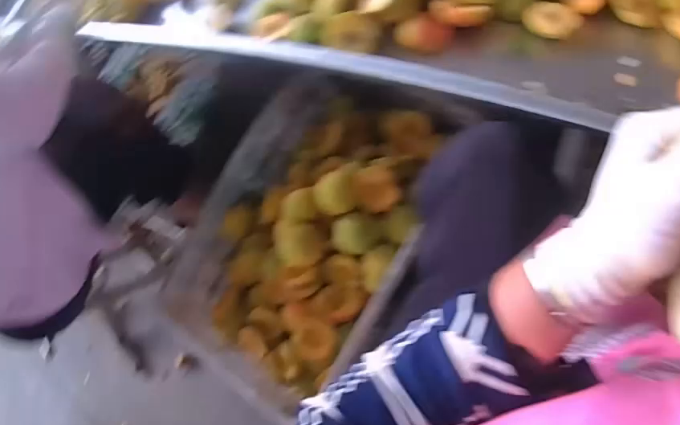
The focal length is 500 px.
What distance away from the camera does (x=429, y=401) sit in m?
0.279

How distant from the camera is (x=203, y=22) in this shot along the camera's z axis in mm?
810

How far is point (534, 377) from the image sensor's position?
264mm

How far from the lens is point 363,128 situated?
813 mm

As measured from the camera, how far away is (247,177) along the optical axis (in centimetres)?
86.0

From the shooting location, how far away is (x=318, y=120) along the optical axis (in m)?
1.002

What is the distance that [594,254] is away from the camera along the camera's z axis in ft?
0.790

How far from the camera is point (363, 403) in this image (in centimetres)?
30.8
